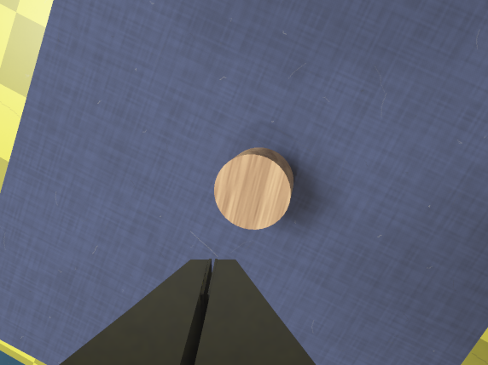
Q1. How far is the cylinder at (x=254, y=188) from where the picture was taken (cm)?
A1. 17.6cm.

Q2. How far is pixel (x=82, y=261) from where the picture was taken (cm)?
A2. 23.3cm.

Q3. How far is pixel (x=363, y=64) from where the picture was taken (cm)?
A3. 18.2cm.

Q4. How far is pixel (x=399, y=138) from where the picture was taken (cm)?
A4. 18.6cm.

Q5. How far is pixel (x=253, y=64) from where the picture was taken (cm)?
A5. 19.1cm.

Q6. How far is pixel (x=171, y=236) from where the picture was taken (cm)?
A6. 21.9cm.

